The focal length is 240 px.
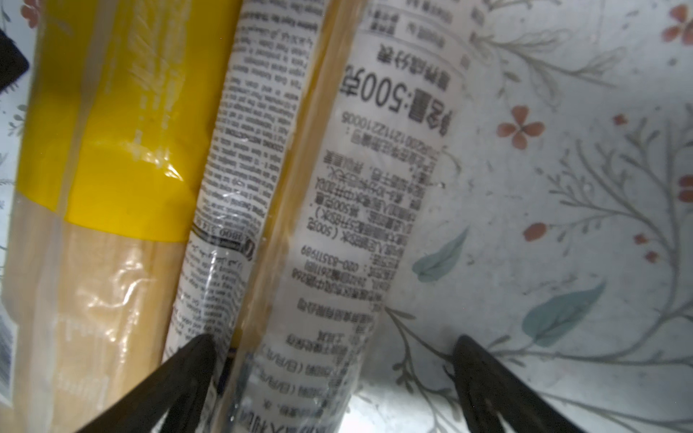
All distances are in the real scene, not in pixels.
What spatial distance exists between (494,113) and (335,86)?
6.2cm

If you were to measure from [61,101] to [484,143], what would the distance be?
15.8cm

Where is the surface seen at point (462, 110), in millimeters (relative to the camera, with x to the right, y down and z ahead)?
(49, -36, 92)

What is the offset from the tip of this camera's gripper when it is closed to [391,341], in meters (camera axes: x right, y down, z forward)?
(0.025, 0.001, 0.007)

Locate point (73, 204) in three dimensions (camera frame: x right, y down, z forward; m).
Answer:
(-0.095, -0.002, 0.088)

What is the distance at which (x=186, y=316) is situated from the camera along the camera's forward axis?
0.290ft

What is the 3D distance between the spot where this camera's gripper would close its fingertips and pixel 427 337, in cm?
3.9

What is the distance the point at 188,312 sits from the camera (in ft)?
0.289

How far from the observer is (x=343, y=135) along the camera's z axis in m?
0.072

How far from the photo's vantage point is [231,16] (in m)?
0.090

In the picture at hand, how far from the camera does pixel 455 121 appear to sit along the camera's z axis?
9.2 centimetres

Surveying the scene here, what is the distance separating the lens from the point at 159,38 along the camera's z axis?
84mm

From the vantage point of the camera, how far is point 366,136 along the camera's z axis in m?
0.071

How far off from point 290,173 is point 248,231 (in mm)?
23

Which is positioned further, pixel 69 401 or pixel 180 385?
pixel 69 401

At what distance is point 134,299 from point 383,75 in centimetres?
11.6

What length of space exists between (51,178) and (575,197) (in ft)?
0.637

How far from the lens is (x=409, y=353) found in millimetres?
101

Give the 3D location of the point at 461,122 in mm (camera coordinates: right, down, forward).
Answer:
(48, -31, 92)

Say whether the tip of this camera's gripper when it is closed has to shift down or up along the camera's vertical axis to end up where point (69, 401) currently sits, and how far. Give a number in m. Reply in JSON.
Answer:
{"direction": "down", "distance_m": 0.021}

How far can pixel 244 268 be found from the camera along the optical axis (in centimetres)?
8.1

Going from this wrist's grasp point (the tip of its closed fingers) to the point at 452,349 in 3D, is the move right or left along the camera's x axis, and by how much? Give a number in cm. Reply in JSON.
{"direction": "right", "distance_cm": 4.8}

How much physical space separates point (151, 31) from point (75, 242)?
0.077 meters
